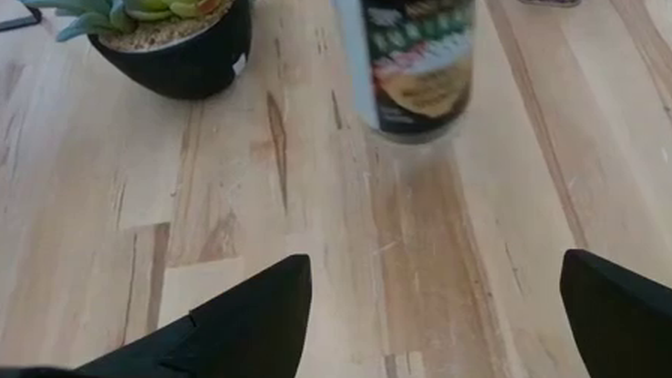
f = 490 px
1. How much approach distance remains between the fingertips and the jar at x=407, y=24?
The jar at x=407, y=24: 0.093 meters.
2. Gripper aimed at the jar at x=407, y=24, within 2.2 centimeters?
No.
